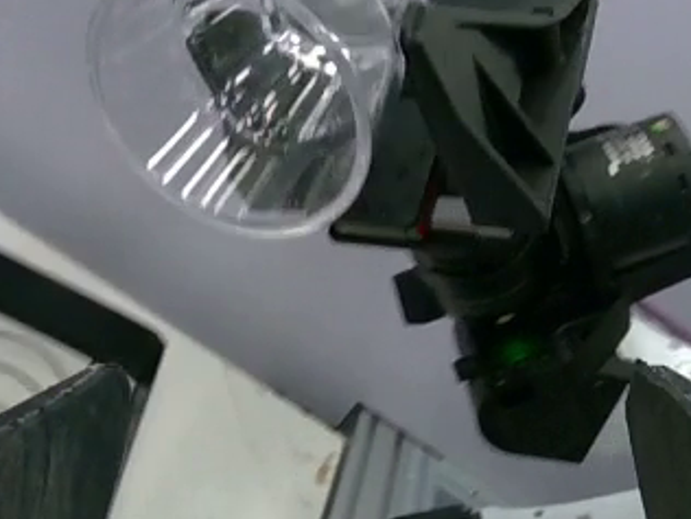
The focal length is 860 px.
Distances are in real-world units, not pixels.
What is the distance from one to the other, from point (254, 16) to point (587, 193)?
18.3 cm

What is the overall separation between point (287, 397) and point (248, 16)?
659mm

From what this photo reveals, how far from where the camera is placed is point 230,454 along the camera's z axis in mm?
680

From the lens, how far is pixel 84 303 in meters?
0.642

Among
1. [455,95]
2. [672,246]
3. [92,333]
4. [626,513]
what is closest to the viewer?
[455,95]

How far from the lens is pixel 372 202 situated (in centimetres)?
27.5

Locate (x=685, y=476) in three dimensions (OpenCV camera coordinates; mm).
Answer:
(46, 30, 112)

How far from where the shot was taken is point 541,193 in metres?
0.244

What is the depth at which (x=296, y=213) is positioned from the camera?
0.191 meters

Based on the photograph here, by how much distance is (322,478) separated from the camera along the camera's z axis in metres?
0.722

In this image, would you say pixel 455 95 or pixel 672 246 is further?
pixel 672 246

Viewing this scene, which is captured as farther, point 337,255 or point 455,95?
point 337,255

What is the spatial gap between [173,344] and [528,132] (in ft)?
1.814

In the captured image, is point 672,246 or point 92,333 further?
point 92,333

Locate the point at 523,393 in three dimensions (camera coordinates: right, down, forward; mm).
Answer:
(78, 58, 366)

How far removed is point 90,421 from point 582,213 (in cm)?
24.4

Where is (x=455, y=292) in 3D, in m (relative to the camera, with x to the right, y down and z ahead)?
(0.046, 0.013, 0.347)

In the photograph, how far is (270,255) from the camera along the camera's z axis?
2.540 feet

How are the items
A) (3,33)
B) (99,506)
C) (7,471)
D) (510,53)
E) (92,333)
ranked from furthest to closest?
(3,33)
(92,333)
(510,53)
(99,506)
(7,471)

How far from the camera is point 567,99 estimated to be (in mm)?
262

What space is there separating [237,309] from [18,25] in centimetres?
30.3

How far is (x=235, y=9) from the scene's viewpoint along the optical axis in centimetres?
19.4

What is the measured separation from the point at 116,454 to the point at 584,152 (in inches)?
9.74
